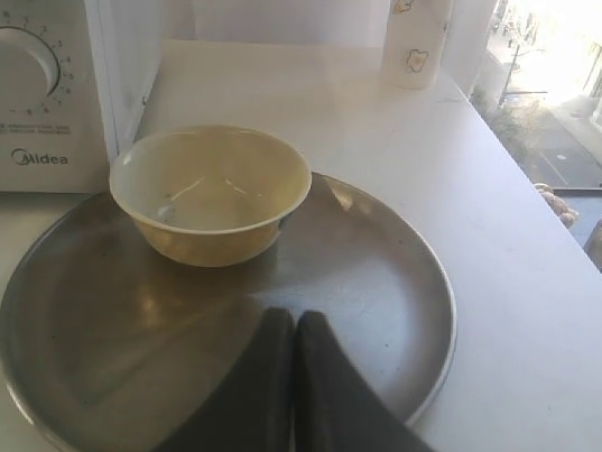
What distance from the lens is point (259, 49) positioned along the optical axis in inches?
28.18

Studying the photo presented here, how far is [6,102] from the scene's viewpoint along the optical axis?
344 mm

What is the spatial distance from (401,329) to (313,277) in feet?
0.224

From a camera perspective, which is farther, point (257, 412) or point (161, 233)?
point (161, 233)

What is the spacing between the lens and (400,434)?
0.246 ft

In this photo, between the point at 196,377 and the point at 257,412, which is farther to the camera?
the point at 196,377

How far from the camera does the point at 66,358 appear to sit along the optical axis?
0.306 metres

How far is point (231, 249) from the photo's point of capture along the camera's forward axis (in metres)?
0.344

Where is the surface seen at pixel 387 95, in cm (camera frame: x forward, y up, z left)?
(63.0, 14.9, -9.9)

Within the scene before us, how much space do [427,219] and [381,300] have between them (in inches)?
4.33

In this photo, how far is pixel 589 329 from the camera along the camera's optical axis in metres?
0.365

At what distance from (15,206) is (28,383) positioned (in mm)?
177

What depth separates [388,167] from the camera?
506 mm

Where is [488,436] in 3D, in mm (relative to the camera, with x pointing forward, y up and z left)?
(297, -110, -98)

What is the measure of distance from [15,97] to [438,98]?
45.2 cm

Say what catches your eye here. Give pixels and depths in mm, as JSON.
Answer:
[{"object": "bowl", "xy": [209, 194], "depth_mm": 420}, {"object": "white cylinder", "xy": [422, 21], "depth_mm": 601}, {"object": "tray", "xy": [107, 342], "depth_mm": 319}]

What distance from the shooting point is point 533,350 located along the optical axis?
0.346 m

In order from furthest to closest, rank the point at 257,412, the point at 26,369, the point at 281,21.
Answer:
the point at 281,21, the point at 26,369, the point at 257,412
